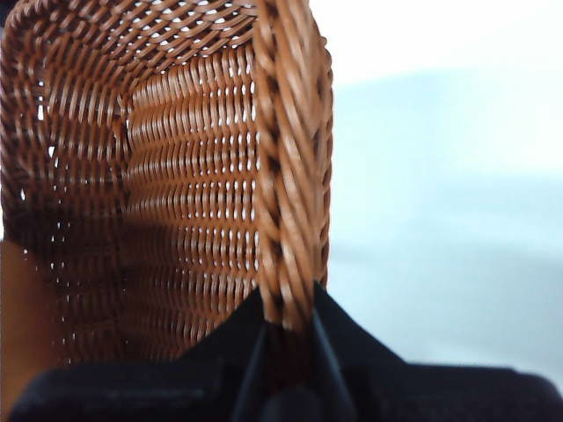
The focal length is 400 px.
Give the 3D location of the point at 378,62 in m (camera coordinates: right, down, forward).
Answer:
(0.079, -0.129, 0.348)

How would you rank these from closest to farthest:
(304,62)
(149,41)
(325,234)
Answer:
(304,62), (325,234), (149,41)

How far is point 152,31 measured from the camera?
0.207 metres

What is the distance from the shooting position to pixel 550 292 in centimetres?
23.8

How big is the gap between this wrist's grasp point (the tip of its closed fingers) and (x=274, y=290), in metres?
0.029

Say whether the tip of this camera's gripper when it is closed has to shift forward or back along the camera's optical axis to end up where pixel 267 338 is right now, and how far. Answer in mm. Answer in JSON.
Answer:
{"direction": "back", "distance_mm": 27}

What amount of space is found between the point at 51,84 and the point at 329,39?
10.01 inches

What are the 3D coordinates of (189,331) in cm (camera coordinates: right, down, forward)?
(-5.2, 6.4, 21.1)

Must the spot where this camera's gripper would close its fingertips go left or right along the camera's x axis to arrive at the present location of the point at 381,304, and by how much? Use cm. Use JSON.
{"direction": "right", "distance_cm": 6.6}

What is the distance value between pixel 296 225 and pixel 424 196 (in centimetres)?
21.2

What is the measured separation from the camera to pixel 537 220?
0.253 metres

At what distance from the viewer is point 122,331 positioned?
0.804ft

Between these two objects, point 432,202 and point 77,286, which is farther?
point 432,202

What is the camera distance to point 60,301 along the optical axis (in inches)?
8.92

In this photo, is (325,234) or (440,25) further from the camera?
(440,25)

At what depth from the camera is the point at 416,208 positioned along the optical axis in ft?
0.956

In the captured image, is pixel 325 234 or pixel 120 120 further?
pixel 120 120

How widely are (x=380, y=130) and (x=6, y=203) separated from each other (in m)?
0.260

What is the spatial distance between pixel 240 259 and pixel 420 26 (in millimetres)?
270

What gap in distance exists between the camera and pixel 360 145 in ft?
1.082

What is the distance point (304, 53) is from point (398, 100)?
0.792 feet

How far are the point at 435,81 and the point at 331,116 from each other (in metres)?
0.215

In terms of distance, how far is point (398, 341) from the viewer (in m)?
0.271

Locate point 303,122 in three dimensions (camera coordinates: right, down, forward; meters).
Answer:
(0.004, -0.023, 0.106)

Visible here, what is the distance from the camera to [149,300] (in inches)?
9.15

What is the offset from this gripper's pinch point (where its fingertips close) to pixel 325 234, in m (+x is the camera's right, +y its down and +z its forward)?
(0.013, -0.017, 0.002)

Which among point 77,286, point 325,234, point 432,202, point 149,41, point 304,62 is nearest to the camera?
point 304,62
